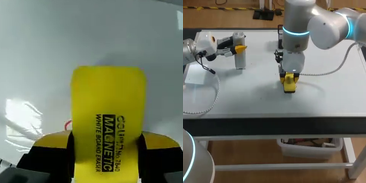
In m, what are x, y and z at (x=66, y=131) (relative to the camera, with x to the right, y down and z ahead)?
(-0.017, 0.028, 0.104)

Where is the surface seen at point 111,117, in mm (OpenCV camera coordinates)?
(12, 16, 96)

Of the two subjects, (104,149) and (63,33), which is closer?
(104,149)

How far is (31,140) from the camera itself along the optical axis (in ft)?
0.512

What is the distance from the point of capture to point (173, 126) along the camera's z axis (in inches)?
5.88

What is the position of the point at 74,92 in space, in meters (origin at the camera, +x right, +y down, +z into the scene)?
(-0.010, 0.001, 0.097)

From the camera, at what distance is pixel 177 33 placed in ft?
0.476

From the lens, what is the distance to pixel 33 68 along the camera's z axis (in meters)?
0.153

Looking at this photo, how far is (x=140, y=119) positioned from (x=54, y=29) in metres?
0.121

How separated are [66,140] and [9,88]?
102 millimetres

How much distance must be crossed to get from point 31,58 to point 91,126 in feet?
0.327

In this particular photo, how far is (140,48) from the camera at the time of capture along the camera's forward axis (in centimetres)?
14.8

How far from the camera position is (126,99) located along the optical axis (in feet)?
0.311

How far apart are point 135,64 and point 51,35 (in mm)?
91

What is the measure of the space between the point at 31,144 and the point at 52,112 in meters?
0.046

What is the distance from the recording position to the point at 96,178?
0.101 m

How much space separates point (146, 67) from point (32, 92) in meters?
0.119

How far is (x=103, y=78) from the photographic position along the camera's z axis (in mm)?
95

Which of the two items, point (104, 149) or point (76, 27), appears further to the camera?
point (76, 27)

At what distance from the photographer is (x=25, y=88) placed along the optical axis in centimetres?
15.4
